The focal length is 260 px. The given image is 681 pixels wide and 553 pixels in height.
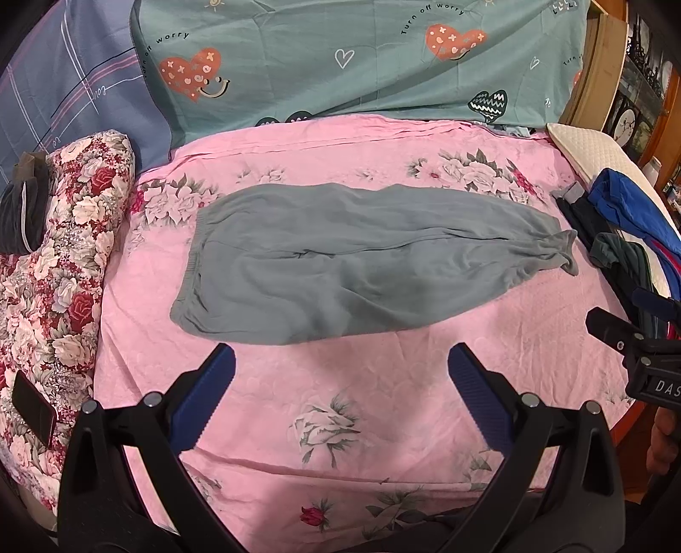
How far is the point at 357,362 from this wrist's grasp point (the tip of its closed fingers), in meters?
0.19

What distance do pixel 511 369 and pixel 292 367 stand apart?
0.29 m

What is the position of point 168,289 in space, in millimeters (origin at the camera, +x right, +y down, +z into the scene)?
(-278, 31, 358)

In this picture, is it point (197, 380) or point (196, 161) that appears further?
point (196, 161)

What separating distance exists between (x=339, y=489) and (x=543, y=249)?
1.583 feet

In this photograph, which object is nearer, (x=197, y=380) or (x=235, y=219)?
(x=197, y=380)

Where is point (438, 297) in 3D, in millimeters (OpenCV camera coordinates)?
(135, 36, 343)

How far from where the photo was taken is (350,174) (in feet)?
1.55

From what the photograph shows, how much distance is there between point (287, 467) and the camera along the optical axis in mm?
229

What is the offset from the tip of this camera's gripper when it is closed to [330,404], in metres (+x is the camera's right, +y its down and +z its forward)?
(-0.012, 0.119, 0.144)

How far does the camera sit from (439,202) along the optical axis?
0.43 m

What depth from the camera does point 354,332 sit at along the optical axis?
0.32 meters

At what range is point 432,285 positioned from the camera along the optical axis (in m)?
0.35

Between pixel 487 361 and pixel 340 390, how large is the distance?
0.20m

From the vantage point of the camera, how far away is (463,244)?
0.39 meters

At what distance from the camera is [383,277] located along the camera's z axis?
36.0 centimetres

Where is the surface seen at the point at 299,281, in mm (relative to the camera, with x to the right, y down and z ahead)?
(-56, 15, 356)

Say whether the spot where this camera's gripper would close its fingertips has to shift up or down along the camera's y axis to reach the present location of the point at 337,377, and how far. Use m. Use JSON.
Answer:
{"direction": "down", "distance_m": 0.091}

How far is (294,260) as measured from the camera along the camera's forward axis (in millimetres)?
371

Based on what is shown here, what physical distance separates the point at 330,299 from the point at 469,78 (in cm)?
64.6

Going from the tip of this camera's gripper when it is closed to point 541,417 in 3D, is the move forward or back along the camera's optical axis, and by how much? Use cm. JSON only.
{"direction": "back", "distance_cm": 7.8}

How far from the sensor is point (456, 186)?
0.46m

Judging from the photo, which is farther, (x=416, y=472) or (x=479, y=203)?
(x=479, y=203)

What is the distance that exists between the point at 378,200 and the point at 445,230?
12.5cm

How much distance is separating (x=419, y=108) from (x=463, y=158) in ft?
0.60

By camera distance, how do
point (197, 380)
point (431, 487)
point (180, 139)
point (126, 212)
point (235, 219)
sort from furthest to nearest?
1. point (180, 139)
2. point (126, 212)
3. point (235, 219)
4. point (431, 487)
5. point (197, 380)

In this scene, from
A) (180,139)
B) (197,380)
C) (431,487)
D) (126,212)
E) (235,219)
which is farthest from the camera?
(180,139)
